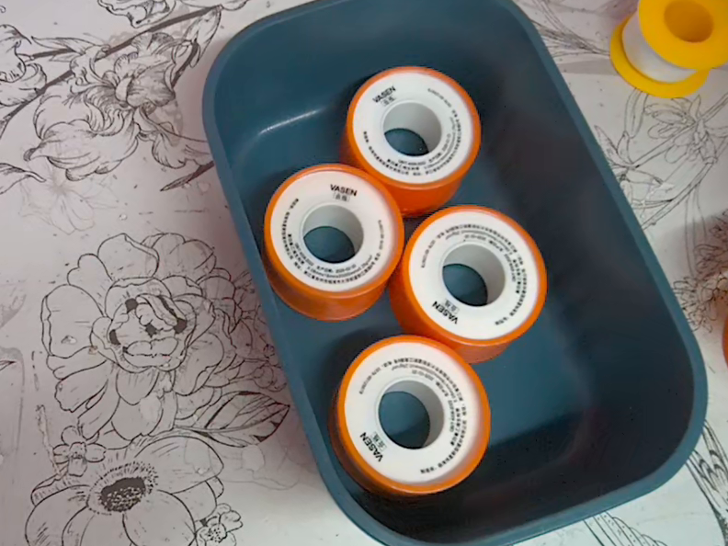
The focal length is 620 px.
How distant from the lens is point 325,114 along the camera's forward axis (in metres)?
0.375

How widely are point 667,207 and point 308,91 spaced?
8.22 inches

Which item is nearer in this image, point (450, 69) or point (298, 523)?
point (298, 523)

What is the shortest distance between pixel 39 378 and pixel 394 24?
0.252 meters

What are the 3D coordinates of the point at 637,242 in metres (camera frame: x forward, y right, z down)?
(0.305, 0.113, -0.010)

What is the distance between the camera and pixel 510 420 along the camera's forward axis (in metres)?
0.328

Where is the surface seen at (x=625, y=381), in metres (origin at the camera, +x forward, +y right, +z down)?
(0.316, 0.116, 0.049)

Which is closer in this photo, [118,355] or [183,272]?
[118,355]

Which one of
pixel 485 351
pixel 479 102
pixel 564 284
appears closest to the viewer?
pixel 485 351

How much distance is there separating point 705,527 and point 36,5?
459 mm

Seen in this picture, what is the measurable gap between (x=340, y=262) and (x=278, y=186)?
0.183ft

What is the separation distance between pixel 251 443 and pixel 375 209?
5.08 inches

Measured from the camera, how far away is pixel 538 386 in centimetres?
33.7

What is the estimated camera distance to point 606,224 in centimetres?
31.7

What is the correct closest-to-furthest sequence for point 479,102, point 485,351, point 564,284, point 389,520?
point 389,520 < point 485,351 < point 564,284 < point 479,102

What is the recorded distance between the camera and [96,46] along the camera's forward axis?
37.2 cm

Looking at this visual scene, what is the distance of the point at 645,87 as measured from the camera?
0.422 m

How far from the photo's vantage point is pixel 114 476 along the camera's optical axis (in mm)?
281

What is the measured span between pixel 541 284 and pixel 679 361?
0.067 metres

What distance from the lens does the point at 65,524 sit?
0.268 metres

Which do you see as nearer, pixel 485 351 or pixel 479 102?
pixel 485 351

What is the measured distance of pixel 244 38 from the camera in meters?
0.310

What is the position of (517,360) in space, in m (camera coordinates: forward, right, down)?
(0.340, 0.074, 0.044)
